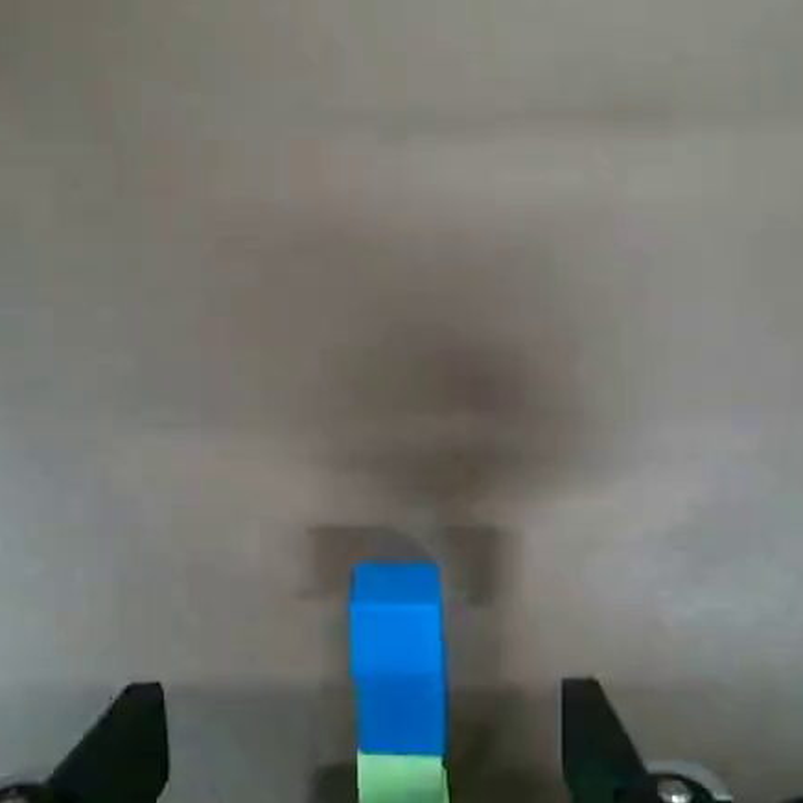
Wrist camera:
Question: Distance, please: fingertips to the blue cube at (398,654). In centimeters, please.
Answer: 2.6

